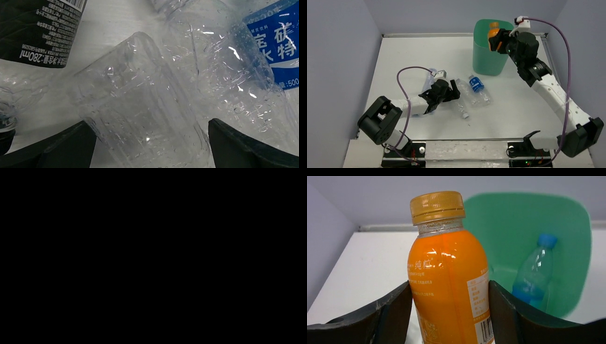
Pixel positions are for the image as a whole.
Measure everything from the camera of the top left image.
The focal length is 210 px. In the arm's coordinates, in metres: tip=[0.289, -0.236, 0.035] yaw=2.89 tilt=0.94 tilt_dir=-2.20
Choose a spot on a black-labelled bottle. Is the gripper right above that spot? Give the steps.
Black-labelled bottle: at (36, 11)
Spot straight below the gripper: (149, 122)
Offset right in the image ≈ -0.068 m
Offset up in the image ≈ 0.057 m
Image right, in the arm's axes = (cos(yaw), sin(yaw)) = (cos(2.89), sin(2.89)) = (-0.969, 0.249)
Image up, in the arm's axes = (-sin(yaw), cos(yaw)) = (-0.249, -0.969)
Move = offset right × image right + offset up × image up = -0.068 × (-0.969, 0.249) + 0.057 × (-0.249, -0.969) = (0.052, -0.072) m
New position = tip + move = (0.289, -0.236) + (0.052, -0.072) = (0.341, -0.308) m
Distance to move = √(0.052² + (-0.072)²) = 0.089 m
Lined up (within 0.02 m)? 0.089 ≥ 0.02, so no
